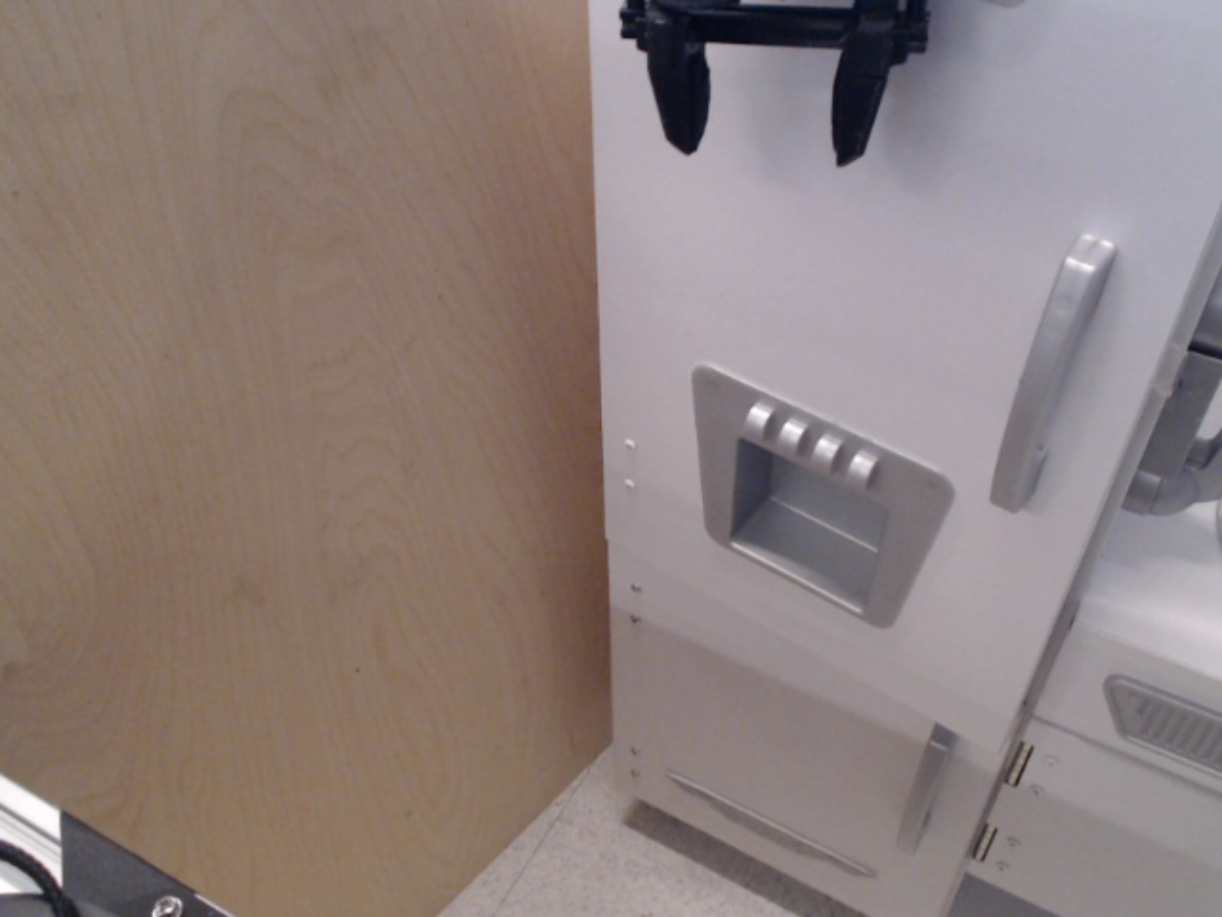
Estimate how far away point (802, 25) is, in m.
0.38
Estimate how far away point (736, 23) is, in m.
0.38
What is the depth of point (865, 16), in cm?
36.4
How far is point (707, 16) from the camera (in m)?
0.38
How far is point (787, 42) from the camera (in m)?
0.38
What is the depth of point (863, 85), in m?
0.37
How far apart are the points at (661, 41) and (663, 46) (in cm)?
0.2
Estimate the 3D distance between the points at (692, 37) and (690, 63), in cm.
1.2
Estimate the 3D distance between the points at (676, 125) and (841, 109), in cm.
5.7
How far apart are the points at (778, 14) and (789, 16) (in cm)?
0.4
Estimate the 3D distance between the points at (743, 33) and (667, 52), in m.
0.03
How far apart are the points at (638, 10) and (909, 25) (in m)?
0.09
